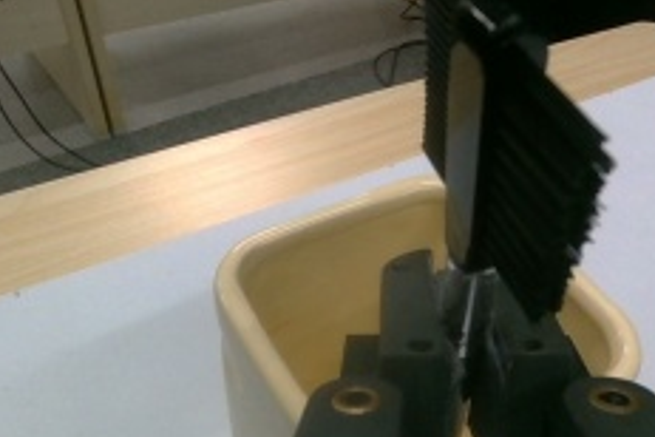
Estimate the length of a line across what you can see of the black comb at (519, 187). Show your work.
Actual size ~ 3.3 cm
Edges: (514, 15), (523, 307)
Size in the image = sqrt((523 - 514)**2 + (307 - 15)**2) = 292 px
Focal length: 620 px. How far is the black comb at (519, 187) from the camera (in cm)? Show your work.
Depth = focal length * actual size / size in the image = 620 * 3.3 / 292 = 7.0 cm
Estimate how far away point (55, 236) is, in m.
0.319
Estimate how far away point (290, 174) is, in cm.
37.6
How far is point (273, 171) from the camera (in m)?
0.375
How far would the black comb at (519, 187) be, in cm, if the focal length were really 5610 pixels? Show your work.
Depth = focal length * actual size / size in the image = 5610 * 3.3 / 292 = 63.4 cm
